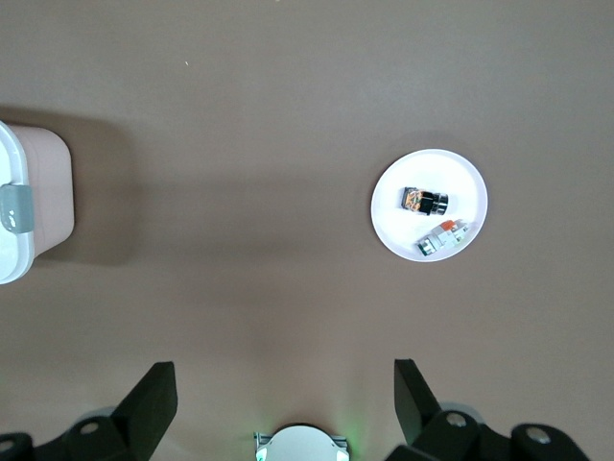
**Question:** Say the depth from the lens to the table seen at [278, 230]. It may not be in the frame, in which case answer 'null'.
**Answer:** Approximately 25.1 inches.

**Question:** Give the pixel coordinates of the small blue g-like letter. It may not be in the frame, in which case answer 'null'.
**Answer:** null

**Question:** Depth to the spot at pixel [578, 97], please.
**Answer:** Approximately 21.8 inches.

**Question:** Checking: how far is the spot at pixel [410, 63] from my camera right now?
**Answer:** Approximately 21.9 inches.

